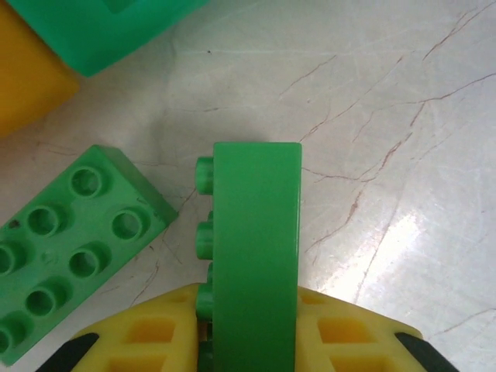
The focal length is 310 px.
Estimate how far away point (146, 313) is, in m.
0.07
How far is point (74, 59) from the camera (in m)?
0.07
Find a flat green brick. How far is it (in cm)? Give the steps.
Location: (70, 240)
Edge pixels: (20, 210), (93, 292)
Apparent size = √((93 − 20)² + (292 − 210)²) = 110 px
Real size ≈ 3.1 cm
Depth = focal length × real size / apparent size = 310 × 3.1 / 110 = 8.7 cm
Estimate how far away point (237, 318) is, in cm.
6.9
